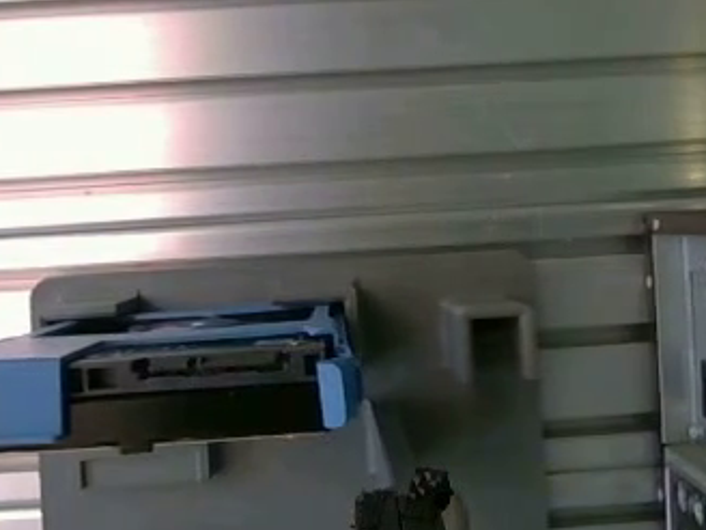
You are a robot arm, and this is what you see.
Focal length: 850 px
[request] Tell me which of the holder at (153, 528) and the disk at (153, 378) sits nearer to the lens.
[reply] the disk
